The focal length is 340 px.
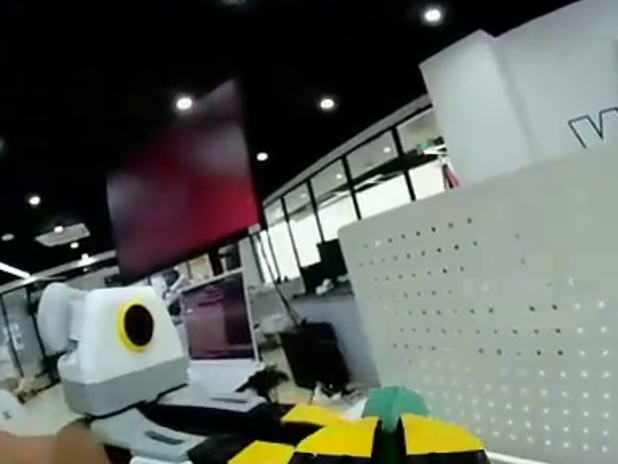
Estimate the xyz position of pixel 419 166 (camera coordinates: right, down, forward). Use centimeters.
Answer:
(126.7, -78.8, 377.3)

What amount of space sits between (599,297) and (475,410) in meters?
0.234

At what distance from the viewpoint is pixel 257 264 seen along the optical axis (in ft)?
21.692

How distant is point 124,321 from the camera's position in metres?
0.158

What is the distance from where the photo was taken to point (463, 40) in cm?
233.0

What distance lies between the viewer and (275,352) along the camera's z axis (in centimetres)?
427.6

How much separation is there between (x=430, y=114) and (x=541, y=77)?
152.4cm

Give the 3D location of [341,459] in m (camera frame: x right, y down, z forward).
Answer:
(0.005, 0.057, 0.072)

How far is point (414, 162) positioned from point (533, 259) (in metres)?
3.788

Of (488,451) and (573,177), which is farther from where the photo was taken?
(488,451)

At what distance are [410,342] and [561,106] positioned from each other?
258.2cm

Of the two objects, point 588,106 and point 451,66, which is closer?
point 588,106

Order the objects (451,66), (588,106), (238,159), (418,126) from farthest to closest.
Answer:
1. (418,126)
2. (451,66)
3. (588,106)
4. (238,159)

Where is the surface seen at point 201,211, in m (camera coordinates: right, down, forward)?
(-0.250, -0.050, 0.756)

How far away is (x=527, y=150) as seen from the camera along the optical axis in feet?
6.856

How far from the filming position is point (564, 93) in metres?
1.913

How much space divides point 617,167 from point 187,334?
1.081 metres

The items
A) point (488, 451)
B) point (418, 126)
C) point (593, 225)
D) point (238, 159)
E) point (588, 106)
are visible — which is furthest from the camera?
point (418, 126)

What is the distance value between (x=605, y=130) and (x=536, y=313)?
249.8 cm

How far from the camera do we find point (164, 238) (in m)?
0.836

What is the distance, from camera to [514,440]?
309mm

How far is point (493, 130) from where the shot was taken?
7.489ft

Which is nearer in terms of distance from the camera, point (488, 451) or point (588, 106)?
point (488, 451)
